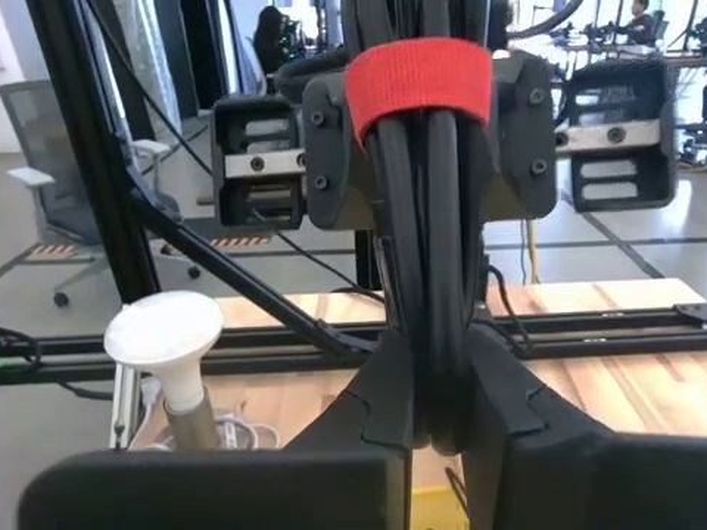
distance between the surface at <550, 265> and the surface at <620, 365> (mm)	2163
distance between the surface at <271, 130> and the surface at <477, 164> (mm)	130
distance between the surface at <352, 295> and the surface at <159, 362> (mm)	402
